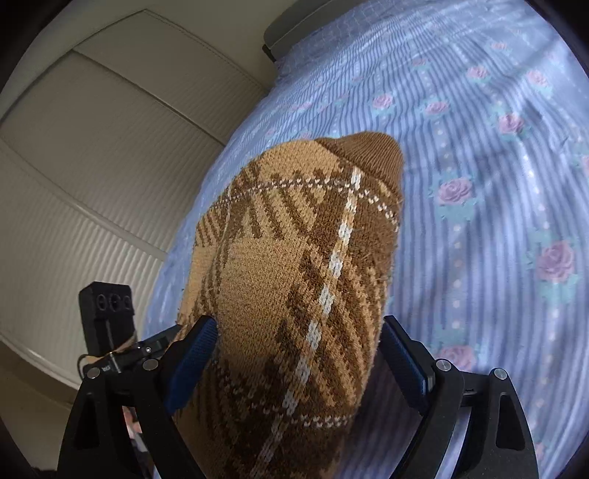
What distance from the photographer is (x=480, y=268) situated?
0.230 ft

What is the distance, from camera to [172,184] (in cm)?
120.6

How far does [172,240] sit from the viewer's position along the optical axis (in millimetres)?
1183

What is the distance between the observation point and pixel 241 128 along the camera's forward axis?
788 mm

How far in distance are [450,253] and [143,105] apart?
5.806ft

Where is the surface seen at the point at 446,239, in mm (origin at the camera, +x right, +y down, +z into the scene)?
(67, -6, 86)

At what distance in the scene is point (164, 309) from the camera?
42.8 centimetres

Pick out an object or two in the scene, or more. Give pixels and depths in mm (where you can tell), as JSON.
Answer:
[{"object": "sweater", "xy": [294, 240]}, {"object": "sheet", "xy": [478, 184], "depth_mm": 79}]

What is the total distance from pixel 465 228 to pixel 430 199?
0.025 meters

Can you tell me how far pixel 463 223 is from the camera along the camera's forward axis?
0.082 meters

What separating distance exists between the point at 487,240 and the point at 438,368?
0.183 ft

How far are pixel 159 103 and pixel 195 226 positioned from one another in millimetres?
1389

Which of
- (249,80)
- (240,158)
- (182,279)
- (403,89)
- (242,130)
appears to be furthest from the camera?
(249,80)

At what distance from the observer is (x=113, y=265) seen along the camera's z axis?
0.921m

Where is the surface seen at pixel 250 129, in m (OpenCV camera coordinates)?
(-0.128, -0.337, 0.544)

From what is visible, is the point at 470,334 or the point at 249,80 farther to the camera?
the point at 249,80

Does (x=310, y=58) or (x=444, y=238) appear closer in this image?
(x=444, y=238)

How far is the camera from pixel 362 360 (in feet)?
0.256
